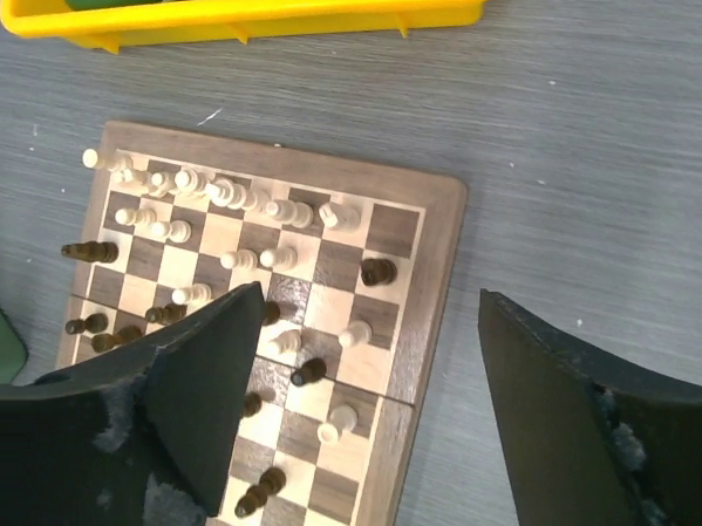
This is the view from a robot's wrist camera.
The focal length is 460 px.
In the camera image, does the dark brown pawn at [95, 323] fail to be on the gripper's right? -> yes
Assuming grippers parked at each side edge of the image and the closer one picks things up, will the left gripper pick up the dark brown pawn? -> yes
